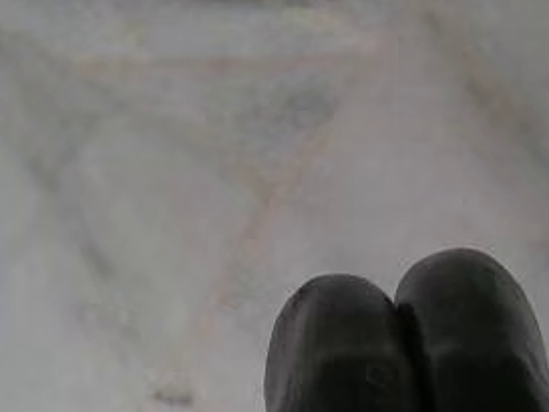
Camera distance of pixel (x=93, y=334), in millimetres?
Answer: 663 mm
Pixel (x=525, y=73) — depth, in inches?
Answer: 24.0 in
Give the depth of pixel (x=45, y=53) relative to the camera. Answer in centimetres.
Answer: 68.3 cm
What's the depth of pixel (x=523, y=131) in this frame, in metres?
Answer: 0.608 m
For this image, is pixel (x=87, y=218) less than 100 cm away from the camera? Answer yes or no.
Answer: Yes
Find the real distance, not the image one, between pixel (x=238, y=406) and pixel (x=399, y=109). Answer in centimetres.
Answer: 26.4 cm
